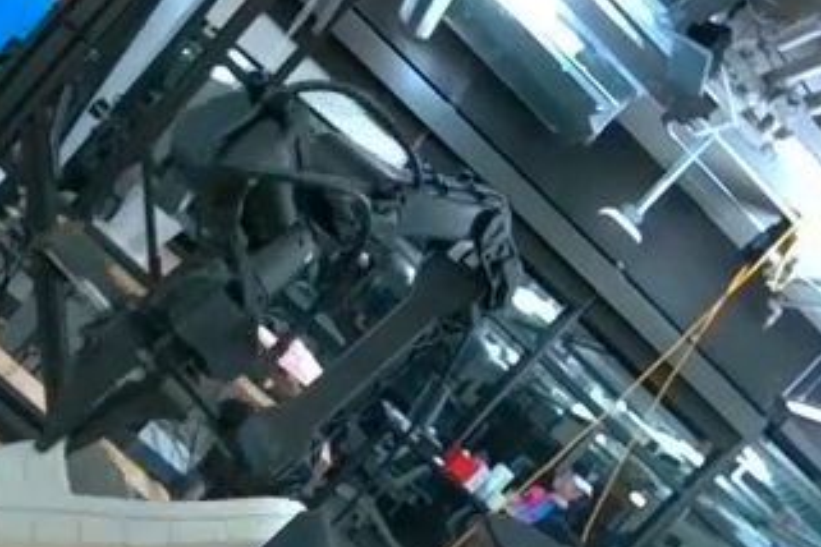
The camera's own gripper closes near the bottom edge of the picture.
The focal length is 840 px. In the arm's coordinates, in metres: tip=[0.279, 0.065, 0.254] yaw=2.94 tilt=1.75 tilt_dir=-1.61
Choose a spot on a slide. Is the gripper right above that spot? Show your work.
Slide: at (85, 517)
Going straight down, the gripper lands: below the picture
Gap right in the picture ≈ -0.055 m
Gap up in the picture ≈ 0.336 m
Picture right, in the arm's axes = (cos(yaw), sin(yaw)) = (cos(2.94), sin(2.94)) = (-0.980, 0.200)
Picture up, in the arm's axes = (-sin(yaw), cos(yaw)) = (-0.200, -0.980)
Move = gap right × picture right + gap up × picture up = -0.055 × (-0.980, 0.200) + 0.336 × (-0.200, -0.980) = (-0.013, -0.340) m
Goal = tip + move = (0.279, 0.065) + (-0.013, -0.340) = (0.266, -0.275) m
Distance to move = √((-0.013)² + (-0.340)²) = 0.340 m
Lined up (within 0.02 m)? 0.340 ≥ 0.02, so no
